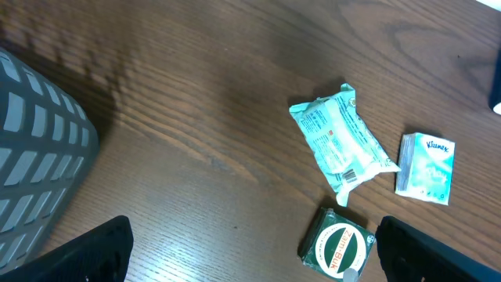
Estimate the left/right move needed to align the gripper with the grey basket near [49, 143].
14.4 centimeters left

The dark green Zam-Buk tin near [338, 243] — how much sideways and how much up or down to line up?
9.2 centimeters right, 14.3 centimeters down

The pale green wipes packet near [352, 159] or the Kleenex pack near [427, 151]: which one is nearer the fingertips?
the pale green wipes packet

Lateral shift needed to align the end effector with the printed barcode near [348, 175]?
10.4 centimeters right

